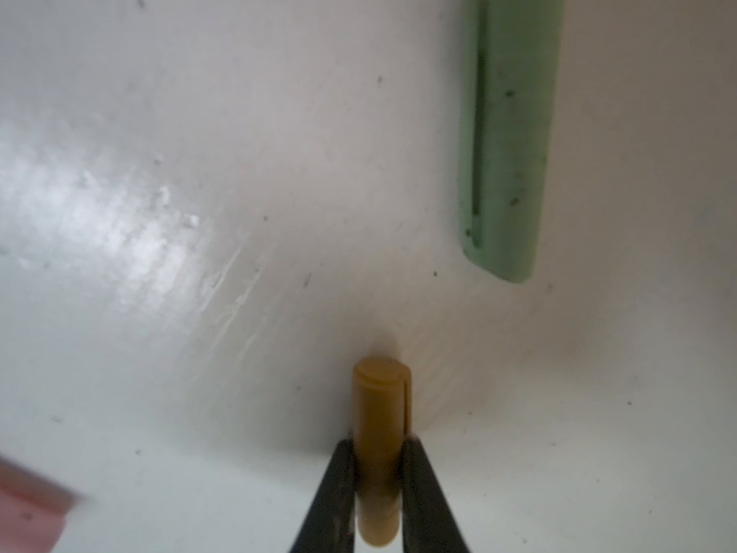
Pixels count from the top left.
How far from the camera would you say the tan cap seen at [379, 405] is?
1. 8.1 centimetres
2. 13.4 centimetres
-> 1
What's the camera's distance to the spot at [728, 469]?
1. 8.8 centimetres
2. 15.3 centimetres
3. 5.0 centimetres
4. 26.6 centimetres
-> 2
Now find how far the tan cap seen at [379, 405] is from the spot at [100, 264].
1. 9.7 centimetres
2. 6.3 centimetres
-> 2
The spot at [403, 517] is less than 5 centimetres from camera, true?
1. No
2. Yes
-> 1
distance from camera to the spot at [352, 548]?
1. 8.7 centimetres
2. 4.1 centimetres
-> 1
